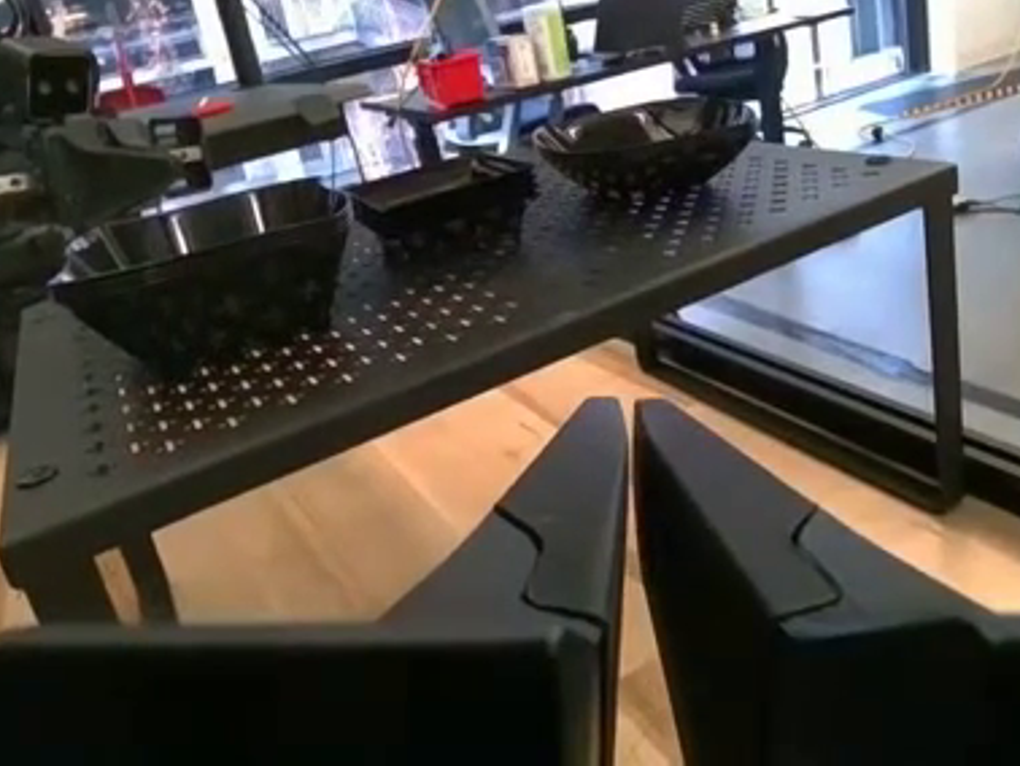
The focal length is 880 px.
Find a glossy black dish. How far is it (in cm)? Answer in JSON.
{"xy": [198, 281], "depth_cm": 25.6}
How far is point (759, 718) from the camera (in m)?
0.06
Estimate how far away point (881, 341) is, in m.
2.48
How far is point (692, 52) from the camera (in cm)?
285.3
